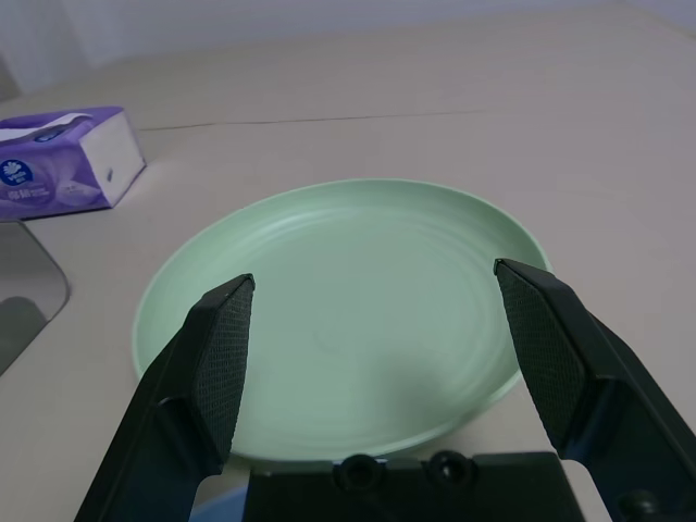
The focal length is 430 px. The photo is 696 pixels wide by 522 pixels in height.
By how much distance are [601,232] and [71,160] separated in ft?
1.26

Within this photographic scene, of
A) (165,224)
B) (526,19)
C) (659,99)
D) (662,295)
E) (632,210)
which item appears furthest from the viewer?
(526,19)

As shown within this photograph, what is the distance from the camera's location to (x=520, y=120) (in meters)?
0.41

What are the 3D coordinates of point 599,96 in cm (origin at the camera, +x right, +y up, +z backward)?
(26.7, 17.0, -43.8)

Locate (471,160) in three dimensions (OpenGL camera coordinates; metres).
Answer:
(0.107, 0.082, -0.351)

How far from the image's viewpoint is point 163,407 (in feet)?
0.26

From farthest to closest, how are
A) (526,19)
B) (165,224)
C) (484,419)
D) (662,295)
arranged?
(526,19) → (165,224) → (662,295) → (484,419)

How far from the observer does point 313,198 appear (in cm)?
27.8

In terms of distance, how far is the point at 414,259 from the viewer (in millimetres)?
237

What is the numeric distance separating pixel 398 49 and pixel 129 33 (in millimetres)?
664

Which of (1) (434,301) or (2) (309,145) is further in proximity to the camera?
(2) (309,145)

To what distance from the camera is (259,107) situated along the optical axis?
1.810 feet

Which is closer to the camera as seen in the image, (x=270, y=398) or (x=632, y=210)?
(x=270, y=398)

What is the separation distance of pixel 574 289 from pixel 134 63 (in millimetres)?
1048

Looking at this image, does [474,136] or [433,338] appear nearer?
[433,338]

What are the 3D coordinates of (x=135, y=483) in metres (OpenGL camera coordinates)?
(-0.033, -0.036, -0.068)

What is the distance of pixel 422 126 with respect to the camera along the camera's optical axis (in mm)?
428

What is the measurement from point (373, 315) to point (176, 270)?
0.361ft

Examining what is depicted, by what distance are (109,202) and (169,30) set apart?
0.81 m

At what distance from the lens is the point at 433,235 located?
0.822ft

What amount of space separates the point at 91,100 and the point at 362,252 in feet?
2.20

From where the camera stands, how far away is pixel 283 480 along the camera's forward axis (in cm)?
6.4

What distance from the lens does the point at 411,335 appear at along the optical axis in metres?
0.19
